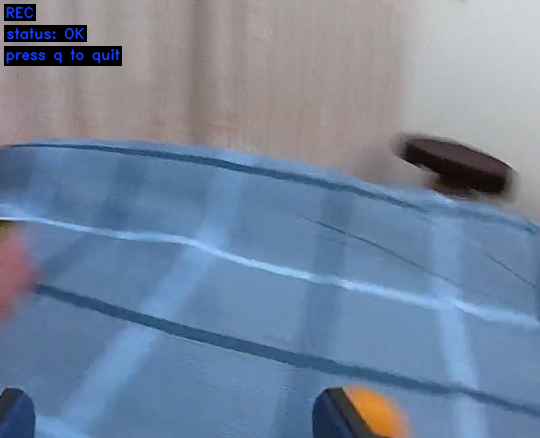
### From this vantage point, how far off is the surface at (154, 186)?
~421 mm

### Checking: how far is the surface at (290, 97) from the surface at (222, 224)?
~1501 mm

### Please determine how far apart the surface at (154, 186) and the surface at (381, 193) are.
~222 mm

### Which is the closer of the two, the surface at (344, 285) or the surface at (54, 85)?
The surface at (344, 285)

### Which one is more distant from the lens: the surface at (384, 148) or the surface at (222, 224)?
The surface at (384, 148)

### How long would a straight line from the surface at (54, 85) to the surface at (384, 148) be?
~2005 mm

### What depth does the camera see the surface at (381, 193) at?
~412 mm

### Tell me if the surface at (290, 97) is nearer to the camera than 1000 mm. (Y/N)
N

